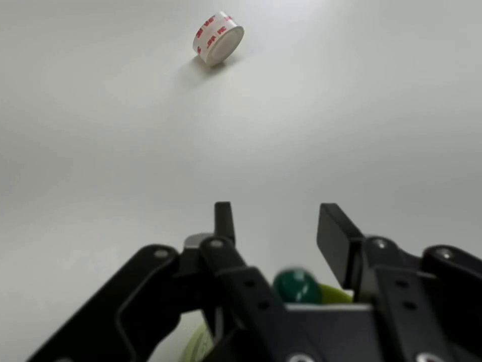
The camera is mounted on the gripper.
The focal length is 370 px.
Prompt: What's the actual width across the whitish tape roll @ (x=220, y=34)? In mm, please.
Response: 39 millimetres

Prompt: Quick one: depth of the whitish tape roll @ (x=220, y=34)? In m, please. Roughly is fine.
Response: 0.29 metres

